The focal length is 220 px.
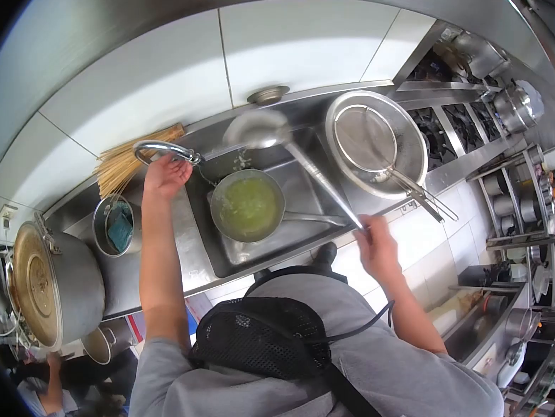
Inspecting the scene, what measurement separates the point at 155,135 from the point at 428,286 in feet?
6.396

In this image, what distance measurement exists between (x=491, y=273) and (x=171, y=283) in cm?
196.9

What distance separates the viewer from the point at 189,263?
587 millimetres

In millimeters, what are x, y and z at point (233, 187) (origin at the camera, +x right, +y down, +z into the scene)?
(-170, -82, 840)

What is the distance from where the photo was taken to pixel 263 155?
897 mm

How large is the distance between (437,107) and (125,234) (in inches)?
56.50

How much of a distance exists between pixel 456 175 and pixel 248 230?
39.13 inches

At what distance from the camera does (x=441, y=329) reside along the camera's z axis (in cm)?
96.6

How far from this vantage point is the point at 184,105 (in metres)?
0.478

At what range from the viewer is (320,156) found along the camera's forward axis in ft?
2.400

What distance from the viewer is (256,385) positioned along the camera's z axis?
0.559ft

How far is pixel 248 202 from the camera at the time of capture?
0.859 metres

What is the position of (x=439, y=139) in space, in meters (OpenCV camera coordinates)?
(0.779, -0.335, 0.813)

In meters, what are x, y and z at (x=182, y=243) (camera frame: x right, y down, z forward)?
(-0.283, 0.103, 0.605)

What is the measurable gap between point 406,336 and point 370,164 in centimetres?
48.2

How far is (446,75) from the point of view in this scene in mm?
805

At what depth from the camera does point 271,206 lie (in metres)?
0.863

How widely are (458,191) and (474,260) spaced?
2.362 feet
